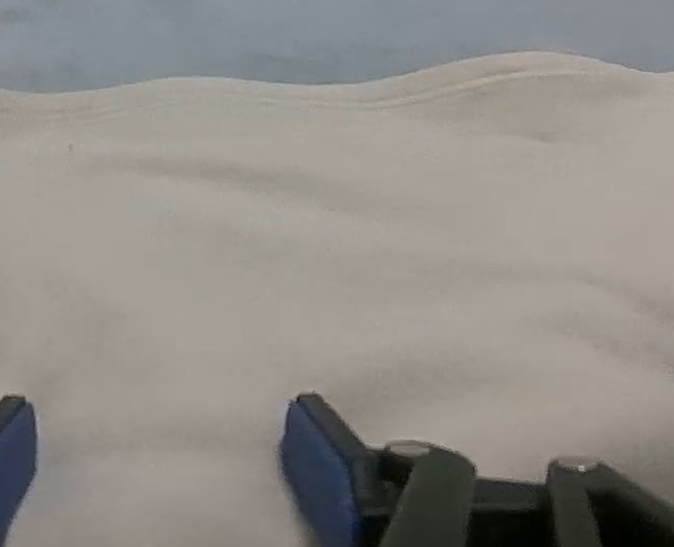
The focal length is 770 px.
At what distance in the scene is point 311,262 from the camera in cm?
20.1

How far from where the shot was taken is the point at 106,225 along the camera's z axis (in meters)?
0.201

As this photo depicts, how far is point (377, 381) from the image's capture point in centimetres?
16.7

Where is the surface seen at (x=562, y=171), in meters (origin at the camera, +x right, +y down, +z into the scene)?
(0.084, -0.036, 0.273)

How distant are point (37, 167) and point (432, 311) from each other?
0.438 feet

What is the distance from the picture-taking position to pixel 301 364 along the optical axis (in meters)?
0.169

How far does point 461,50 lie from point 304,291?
270 millimetres

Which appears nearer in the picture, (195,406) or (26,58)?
(195,406)

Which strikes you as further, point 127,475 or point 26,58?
point 26,58

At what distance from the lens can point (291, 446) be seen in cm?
14.1

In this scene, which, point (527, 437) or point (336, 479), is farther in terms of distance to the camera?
point (527, 437)

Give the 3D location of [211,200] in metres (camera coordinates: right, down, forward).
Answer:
(-0.036, -0.021, 0.220)

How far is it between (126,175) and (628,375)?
0.158 metres

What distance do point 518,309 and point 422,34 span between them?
282 mm

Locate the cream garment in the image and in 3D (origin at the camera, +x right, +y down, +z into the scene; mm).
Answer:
(309, 250), at (-7, -6, 204)

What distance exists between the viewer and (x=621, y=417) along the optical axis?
16.1cm

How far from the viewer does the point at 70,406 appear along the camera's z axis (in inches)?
5.95

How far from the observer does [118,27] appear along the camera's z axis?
38.4 centimetres
